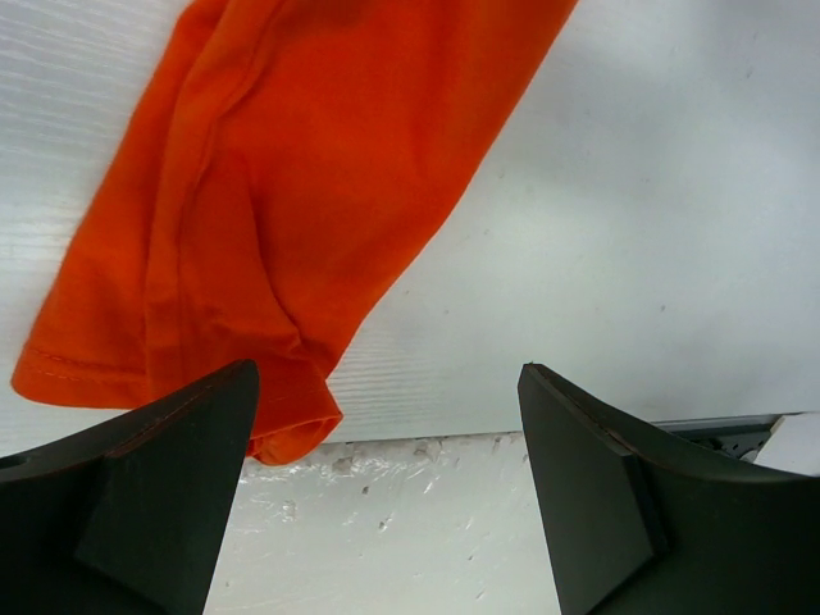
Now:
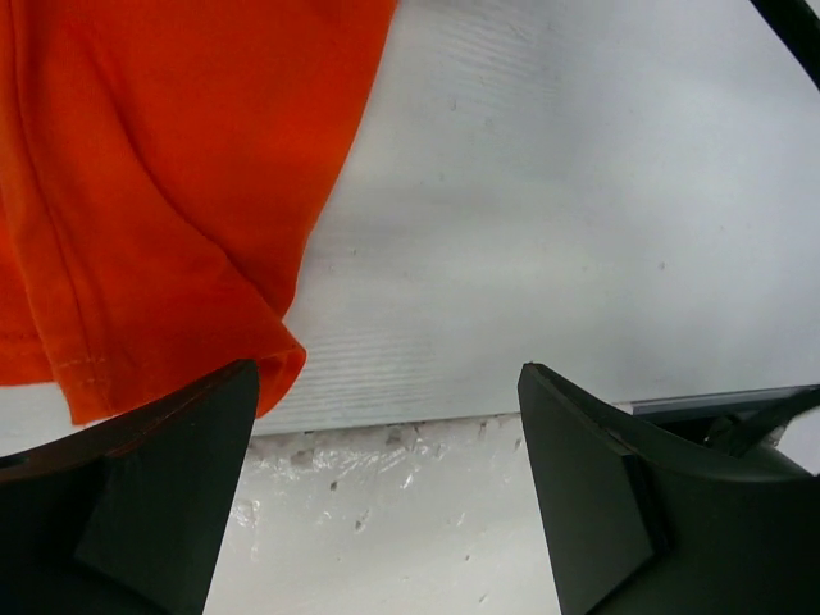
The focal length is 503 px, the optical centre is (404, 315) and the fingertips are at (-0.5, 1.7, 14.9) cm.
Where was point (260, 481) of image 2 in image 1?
[304, 483]
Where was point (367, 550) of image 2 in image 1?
[386, 548]
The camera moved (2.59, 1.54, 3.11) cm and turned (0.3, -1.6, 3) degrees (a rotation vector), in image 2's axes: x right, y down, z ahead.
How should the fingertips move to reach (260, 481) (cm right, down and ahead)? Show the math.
Match in image 1: (304, 483)
Lens distortion: small
Corrected for the turn = (304, 483) rotated by (-0.3, 1.6, -3) degrees = (327, 490)
Shift in x = 327 - 260 = 67 px
Pixels from centre = 327 - 404 = -77 px
Depth = (focal length * move right - pixels from centre * move ahead) / shift = (503 * 2.59 - (-77) * 3.11) / 67 = (1302.77 - (-239.47)) / 67 = 1542.24 / 67 = 23.0 cm
Right of the camera = (x - centre x) * depth / focal length = (260 - 404) * 23.0 / 503 = -6.6 cm
Down from the camera = (y - centre y) * depth / focal length = (481 - 315) * 23.0 / 503 = 7.6 cm
Offset = (right, down, depth) - fingertips = (-6.6, 7.6, 23.0) - (-0.5, 1.7, 14.9) = (-6.1, 5.9, 8.1) cm
Would the fingertips close on that exact spot? no
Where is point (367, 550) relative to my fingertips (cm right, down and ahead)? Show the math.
Match in image 1: (386, 548)
Lens distortion: small
Corrected for the turn = (386, 548) rotated by (-0.3, 1.6, -3) degrees = (412, 551)
Shift in x = 412 - 367 = 45 px
Pixels from centre = 412 - 404 = 8 px
Depth = (focal length * move right - pixels from centre * move ahead) / shift = (503 * 2.59 - 8 * 3.11) / 45 = (1302.77 - 24.88) / 45 = 1277.89 / 45 = 28.4 cm
Right of the camera = (x - centre x) * depth / focal length = (367 - 404) * 28.4 / 503 = -2.1 cm
Down from the camera = (y - centre y) * depth / focal length = (550 - 315) * 28.4 / 503 = 13.3 cm
Offset = (right, down, depth) - fingertips = (-2.1, 13.3, 28.4) - (-0.5, 1.7, 14.9) = (-1.6, 11.6, 13.5) cm
Would the fingertips close on that exact spot? no
